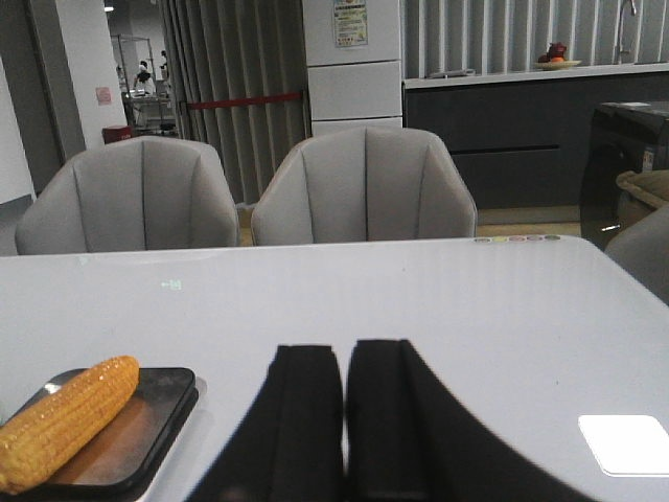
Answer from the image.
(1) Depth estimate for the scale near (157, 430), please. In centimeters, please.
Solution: 39.4
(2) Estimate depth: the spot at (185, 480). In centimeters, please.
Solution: 39.6
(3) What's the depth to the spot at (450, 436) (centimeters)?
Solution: 7.9
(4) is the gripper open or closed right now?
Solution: it looks closed or nearly closed
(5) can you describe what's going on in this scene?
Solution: a dark gripper reaches in from the bottom over a white table, with a long orange-brown item on a dark tray at the left and a small white square at the right. grey padded chairs stand along the far side of the table. behind them there are white and dark cabinets, a grey curtain and a counter with a plate of red things on it.
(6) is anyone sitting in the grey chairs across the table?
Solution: no, the chairs are empty.
